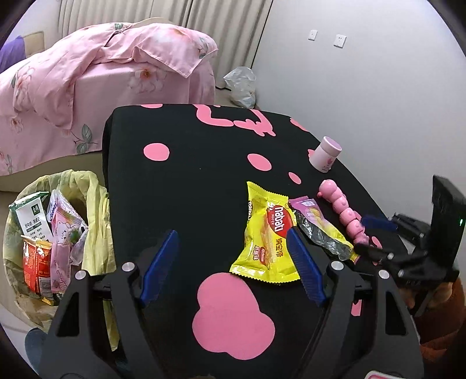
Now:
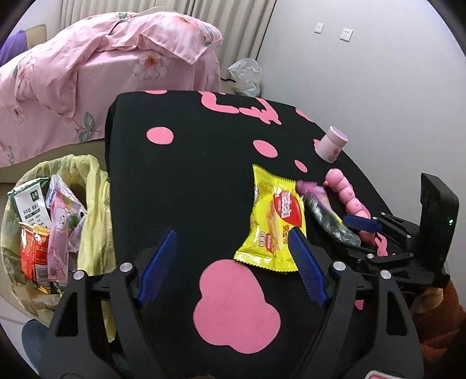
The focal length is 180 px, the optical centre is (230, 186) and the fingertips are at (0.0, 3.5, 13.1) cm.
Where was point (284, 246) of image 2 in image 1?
[278, 259]
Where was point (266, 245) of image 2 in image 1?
[260, 258]
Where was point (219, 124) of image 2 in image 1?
[214, 139]
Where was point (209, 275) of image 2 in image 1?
[206, 287]
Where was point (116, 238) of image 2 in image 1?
[117, 251]
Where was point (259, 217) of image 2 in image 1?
[253, 232]
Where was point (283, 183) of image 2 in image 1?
[276, 198]
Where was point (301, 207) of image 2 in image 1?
[294, 221]
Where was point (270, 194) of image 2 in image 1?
[263, 209]
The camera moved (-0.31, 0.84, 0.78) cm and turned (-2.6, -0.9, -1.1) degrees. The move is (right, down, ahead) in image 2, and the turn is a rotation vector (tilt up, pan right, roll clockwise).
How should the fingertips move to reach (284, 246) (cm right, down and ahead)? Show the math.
In image 1: (278, 259)
Lens distortion: small
Corrected for the turn = (278, 259) rotated by (2.6, 0.9, 1.1) degrees = (279, 251)
Parallax in x = 279 − 284 = -5 px, too small to triangulate
Depth ≈ 15.9 cm
Right of the camera ≈ 5.2 cm
Down from the camera ≈ 5.7 cm
From the fingertips = (right, down, depth) − fingertips = (5.2, 5.7, 15.9) − (0.0, 3.5, 13.1) = (5.2, 2.2, 2.8) cm
Would closing now pinch that exact spot? no
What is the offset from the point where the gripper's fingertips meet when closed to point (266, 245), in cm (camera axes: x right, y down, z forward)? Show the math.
In image 1: (260, 258)
Lens distortion: small
Corrected for the turn = (260, 258) rotated by (2.6, 0.9, 1.1) degrees = (261, 249)
Parallax in x = 261 − 266 = -5 px, too small to triangulate
Depth ≈ 15.4 cm
Right of the camera ≈ 3.2 cm
Down from the camera ≈ 5.4 cm
From the fingertips = (right, down, depth) − fingertips = (3.2, 5.4, 15.4) − (0.0, 3.5, 13.1) = (3.2, 1.9, 2.3) cm
Would closing now pinch that exact spot? no
